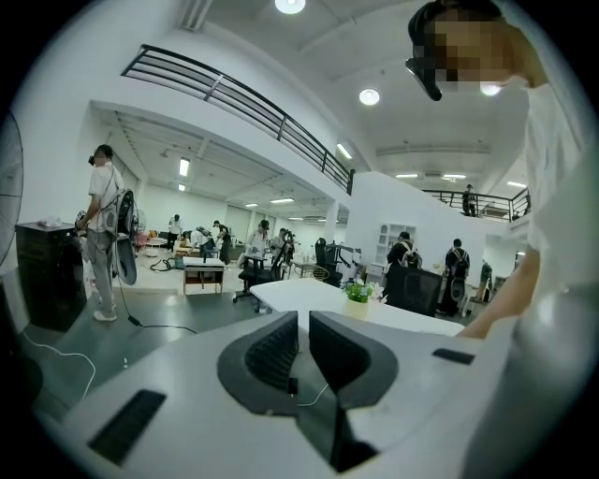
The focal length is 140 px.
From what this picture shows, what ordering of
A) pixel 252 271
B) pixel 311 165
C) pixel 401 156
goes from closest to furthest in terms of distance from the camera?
pixel 252 271, pixel 311 165, pixel 401 156

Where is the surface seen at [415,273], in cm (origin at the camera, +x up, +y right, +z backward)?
(-31.4, 103.9, -105.6)

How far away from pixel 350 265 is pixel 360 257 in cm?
77.2

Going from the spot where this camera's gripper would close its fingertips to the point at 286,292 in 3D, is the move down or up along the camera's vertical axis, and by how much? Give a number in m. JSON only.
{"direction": "down", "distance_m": 0.275}

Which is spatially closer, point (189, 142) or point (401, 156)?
point (189, 142)

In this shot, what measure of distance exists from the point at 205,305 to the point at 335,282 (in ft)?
7.90

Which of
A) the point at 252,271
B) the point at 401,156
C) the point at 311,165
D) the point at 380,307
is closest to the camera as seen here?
the point at 380,307

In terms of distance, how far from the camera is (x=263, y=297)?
693 mm

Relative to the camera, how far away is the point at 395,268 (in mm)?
1170

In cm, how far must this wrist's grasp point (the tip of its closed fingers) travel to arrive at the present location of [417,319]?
90.1

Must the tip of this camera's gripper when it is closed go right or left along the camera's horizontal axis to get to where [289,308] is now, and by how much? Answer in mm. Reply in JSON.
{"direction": "left", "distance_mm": 60}

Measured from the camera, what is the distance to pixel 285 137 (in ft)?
8.66

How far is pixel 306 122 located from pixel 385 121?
335.5 cm

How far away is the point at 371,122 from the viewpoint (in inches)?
161.16

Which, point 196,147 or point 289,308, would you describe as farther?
point 196,147

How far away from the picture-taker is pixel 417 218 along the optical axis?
9.842ft

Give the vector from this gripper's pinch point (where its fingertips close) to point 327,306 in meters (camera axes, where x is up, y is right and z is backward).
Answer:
(-0.311, 0.136, -0.602)

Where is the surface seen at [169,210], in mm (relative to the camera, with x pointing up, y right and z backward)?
(1154, -5167, -4354)

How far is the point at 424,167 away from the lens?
5.13 meters

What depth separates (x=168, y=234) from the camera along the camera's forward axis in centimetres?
420.5

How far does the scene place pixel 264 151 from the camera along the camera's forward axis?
7.218 ft

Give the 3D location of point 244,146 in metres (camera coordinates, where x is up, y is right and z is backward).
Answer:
(1.497, -0.897, -1.950)

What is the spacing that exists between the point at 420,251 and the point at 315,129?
4.19 meters

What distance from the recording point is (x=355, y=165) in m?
6.20

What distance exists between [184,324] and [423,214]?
4.97 meters

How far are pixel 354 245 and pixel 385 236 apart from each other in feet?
3.10

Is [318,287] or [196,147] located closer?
[318,287]
